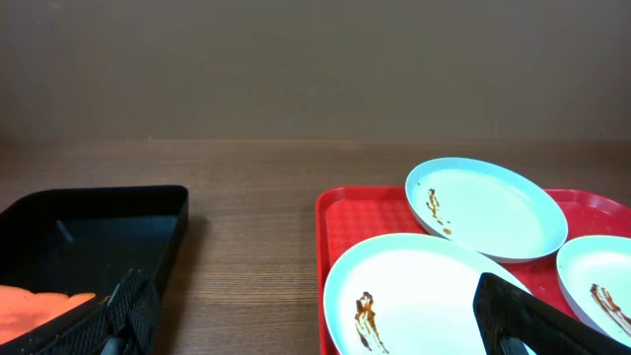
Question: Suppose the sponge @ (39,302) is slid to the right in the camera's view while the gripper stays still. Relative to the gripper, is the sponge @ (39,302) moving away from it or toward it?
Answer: toward it

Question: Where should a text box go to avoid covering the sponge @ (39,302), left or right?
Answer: right

